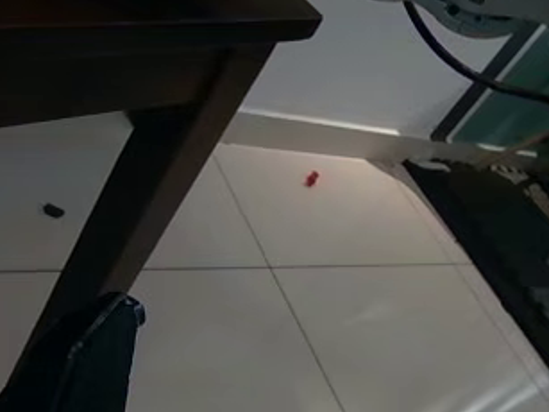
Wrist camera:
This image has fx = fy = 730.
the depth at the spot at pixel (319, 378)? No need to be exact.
113 centimeters
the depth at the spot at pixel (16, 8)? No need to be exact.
29 centimeters
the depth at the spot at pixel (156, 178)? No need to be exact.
49 centimeters
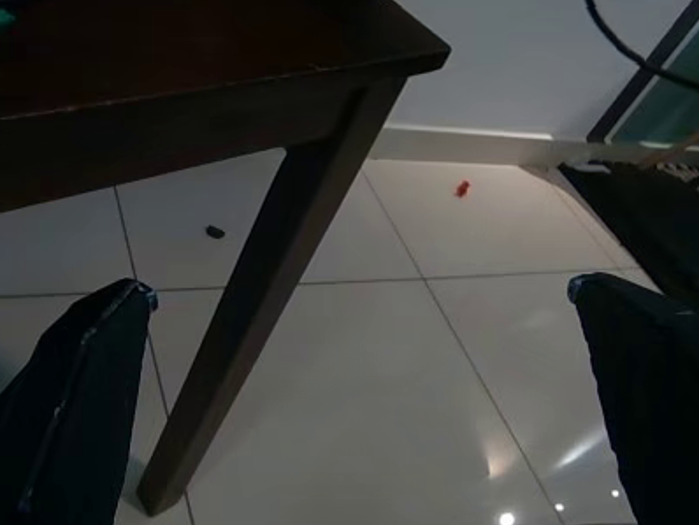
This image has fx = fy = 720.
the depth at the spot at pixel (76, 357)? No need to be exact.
8 centimeters
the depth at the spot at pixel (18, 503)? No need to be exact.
7 centimeters
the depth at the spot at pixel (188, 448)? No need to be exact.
74 centimeters
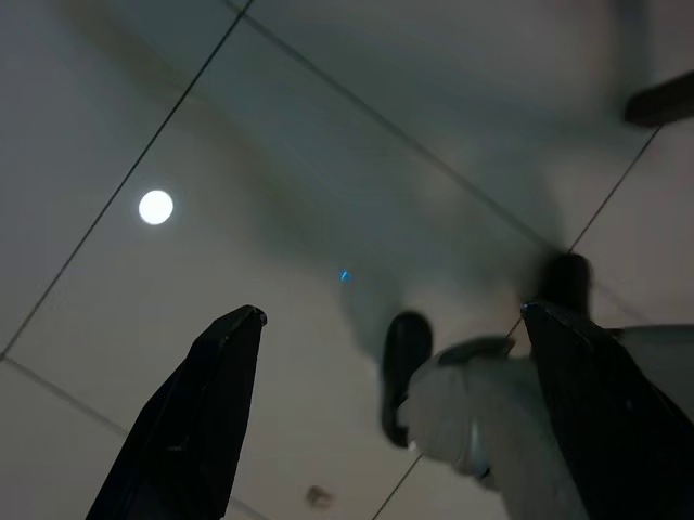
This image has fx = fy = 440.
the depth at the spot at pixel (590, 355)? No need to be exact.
8 centimeters
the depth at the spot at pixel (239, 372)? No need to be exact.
9 centimeters
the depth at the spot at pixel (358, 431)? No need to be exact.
64 centimeters
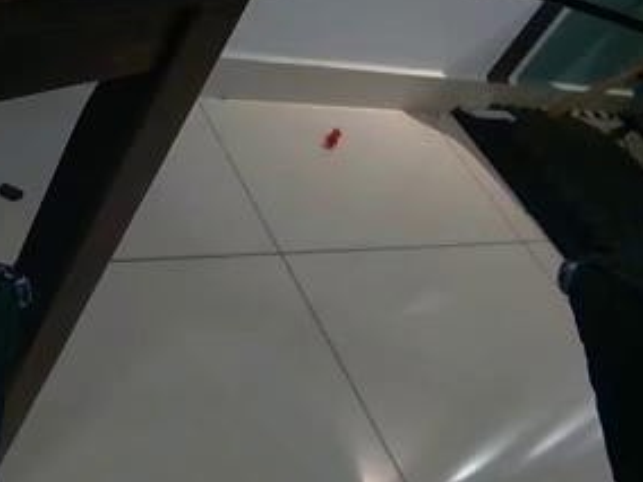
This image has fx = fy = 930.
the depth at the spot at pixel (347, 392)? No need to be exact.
120 centimeters
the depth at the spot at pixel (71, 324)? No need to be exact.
63 centimeters
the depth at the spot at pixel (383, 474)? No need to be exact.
113 centimeters
